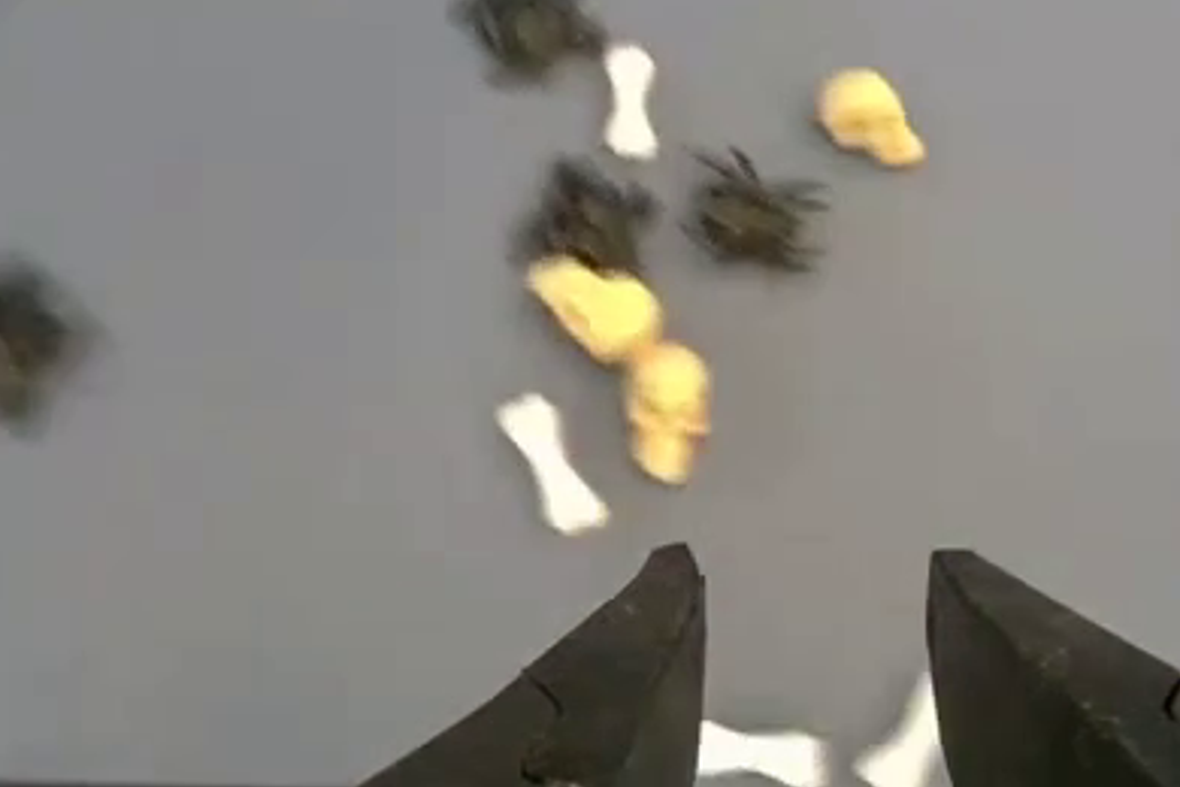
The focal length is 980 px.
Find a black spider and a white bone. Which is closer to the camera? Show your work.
Black spider: pixel (751, 210), depth: about 20.8 cm
White bone: pixel (527, 419), depth: about 18.0 cm
Comparison: 18.0 < 20.8
Closer to the camera: white bone
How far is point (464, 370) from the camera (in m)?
0.184
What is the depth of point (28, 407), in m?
0.163
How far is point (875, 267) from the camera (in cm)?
21.4
